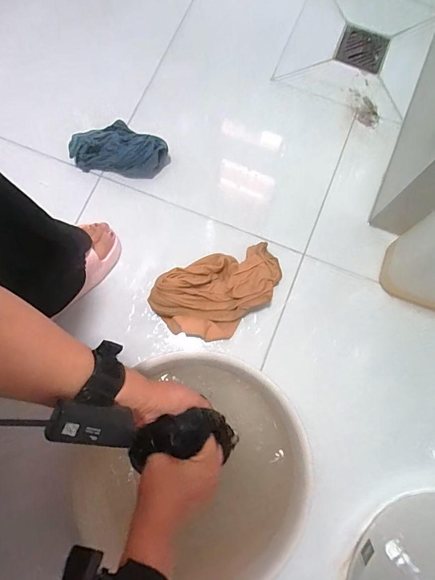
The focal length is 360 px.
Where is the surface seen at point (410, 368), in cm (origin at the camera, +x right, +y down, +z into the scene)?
(33.1, 13.4, 61.8)

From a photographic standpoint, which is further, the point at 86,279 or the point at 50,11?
the point at 50,11

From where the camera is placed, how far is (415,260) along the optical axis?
0.546 m

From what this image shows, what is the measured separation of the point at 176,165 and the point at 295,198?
9.25 inches

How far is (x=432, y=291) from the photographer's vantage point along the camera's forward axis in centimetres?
57.7

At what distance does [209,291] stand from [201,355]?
0.410ft

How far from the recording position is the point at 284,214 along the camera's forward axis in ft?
2.163

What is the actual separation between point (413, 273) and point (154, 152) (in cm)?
47.5

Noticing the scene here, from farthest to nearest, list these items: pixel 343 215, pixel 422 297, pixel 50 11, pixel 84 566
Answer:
pixel 50 11
pixel 343 215
pixel 422 297
pixel 84 566

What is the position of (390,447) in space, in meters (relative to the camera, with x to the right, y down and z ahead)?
(0.282, 0.256, 0.587)

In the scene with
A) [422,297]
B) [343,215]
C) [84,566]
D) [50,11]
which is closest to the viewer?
[84,566]

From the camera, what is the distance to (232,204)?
666 millimetres

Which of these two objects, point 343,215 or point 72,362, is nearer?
point 72,362

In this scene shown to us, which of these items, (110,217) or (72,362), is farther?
(110,217)

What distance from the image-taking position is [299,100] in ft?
2.343

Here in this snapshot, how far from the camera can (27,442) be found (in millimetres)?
593

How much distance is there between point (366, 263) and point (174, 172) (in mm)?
391

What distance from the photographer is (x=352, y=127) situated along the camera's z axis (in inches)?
27.76

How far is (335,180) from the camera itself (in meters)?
0.674

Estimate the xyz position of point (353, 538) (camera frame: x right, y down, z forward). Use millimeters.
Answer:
(207, 380, 550)

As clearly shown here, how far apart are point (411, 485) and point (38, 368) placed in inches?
22.68

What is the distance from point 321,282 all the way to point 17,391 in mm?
495

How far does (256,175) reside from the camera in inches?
27.06
